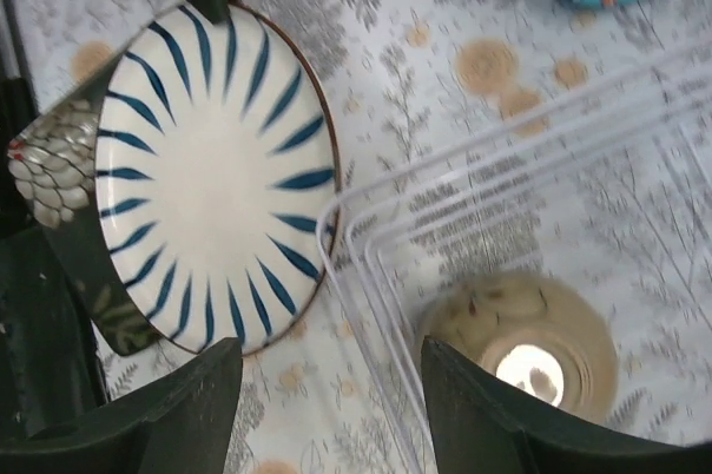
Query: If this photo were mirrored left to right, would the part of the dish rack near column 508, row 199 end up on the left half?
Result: Yes.
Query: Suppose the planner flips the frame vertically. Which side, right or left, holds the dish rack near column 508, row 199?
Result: Right.
